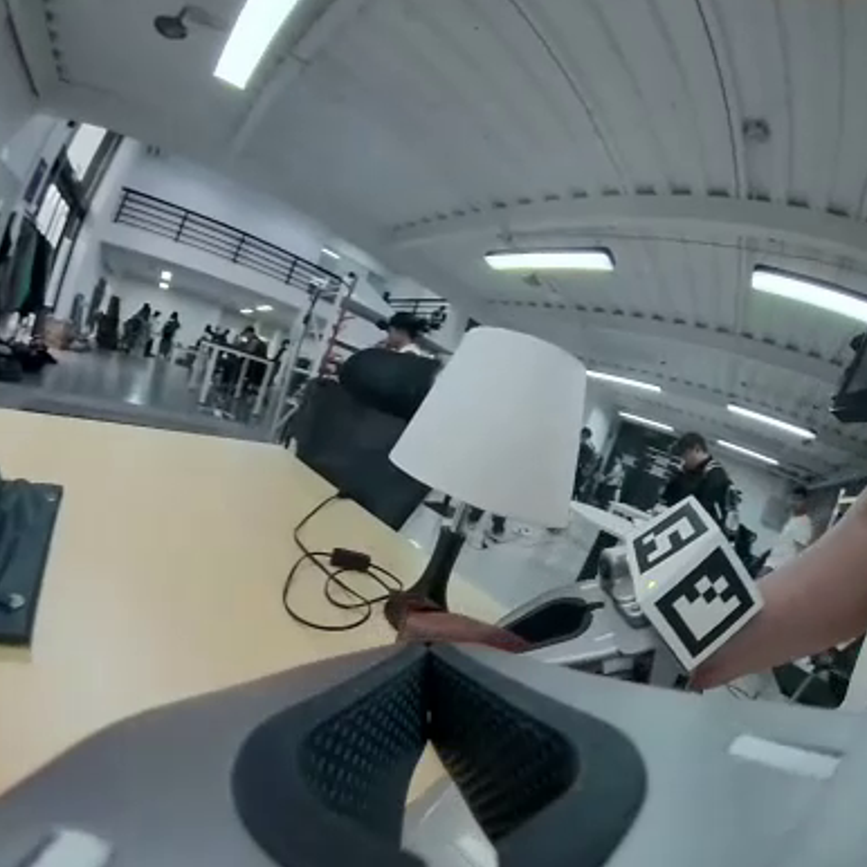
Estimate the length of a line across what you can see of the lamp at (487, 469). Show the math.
Physical size ≈ 19.0 cm
Opposite edges: (391, 455), (571, 482)
Size in the image = √((571 − 391)² + (482 − 455)²) = 182 px
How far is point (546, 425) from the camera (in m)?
0.320
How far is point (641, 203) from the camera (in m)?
1.673
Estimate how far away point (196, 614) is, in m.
0.299
